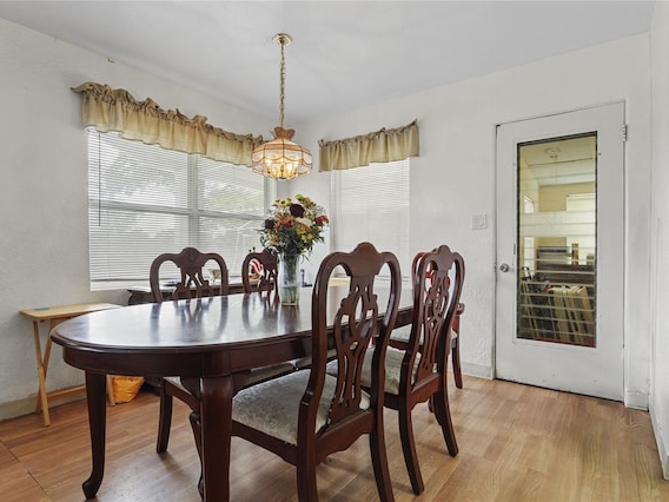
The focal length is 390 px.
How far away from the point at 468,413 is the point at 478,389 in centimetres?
49

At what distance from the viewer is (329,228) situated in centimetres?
434

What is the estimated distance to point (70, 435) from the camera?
7.35 ft

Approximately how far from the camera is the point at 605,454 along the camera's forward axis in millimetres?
1988

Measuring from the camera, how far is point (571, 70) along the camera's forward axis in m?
2.87

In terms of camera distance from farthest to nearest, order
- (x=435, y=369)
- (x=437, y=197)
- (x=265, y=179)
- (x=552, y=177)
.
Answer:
(x=265, y=179) → (x=437, y=197) → (x=552, y=177) → (x=435, y=369)

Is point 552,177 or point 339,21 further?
point 552,177

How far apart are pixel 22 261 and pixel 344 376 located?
2.39 meters

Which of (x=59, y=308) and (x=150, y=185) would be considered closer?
(x=59, y=308)

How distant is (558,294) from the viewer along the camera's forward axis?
116 inches

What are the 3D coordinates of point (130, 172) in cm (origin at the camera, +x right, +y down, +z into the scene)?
(-166, -64, 317)

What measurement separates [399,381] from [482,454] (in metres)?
0.72

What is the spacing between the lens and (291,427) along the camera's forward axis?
1.31 meters

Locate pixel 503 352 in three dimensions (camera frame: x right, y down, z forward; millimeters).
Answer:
(1373, 826, 3163)

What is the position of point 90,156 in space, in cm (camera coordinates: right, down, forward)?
(-182, -71, 292)

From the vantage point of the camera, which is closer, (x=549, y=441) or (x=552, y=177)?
(x=549, y=441)

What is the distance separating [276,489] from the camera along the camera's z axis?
1.69 metres

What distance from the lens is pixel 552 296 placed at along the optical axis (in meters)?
2.96

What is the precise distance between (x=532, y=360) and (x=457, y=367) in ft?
1.99

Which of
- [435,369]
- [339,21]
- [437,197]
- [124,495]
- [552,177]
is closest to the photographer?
[124,495]

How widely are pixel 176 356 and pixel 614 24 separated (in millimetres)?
3198

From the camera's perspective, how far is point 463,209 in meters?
3.36

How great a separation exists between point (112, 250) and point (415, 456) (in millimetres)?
2661
